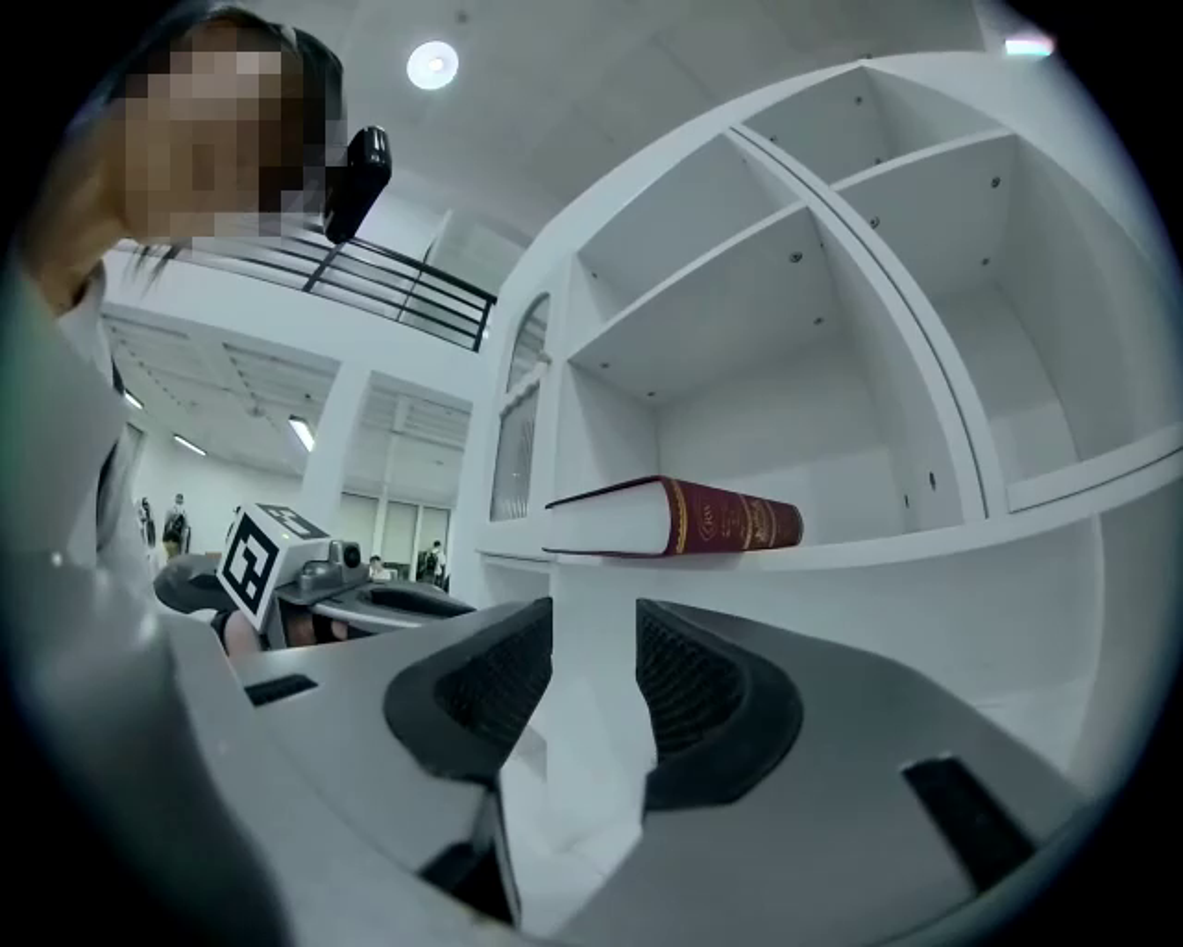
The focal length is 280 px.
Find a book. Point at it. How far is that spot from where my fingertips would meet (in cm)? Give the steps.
Where the fingertips would meet: pixel (574, 598), depth ≈ 10.7 cm
Book: pixel (647, 518), depth ≈ 16.1 cm
Ahead = object depth - fingertip depth = 16.1 - 10.7 = 5.4 cm
Right of the fingertips ≈ 4.0 cm
Down from the fingertips ≈ -2.3 cm
Distance = √(ahead² + right² + down²) = √(5.4² + 4.0² + (-2.3)²) = 7.1 cm
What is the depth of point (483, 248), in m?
2.827
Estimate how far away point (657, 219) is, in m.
0.444
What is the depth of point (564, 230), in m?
1.415
